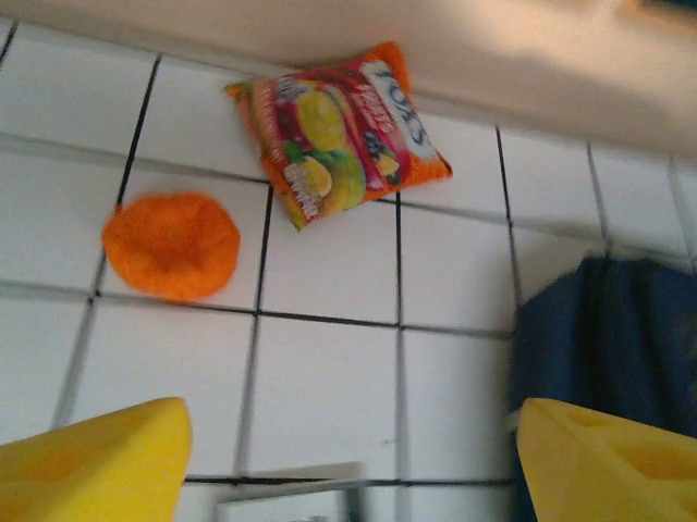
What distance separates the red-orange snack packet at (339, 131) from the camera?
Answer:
31.0 cm
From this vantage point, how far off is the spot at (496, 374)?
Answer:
30.9 cm
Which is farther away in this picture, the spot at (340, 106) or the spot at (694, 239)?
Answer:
the spot at (694, 239)
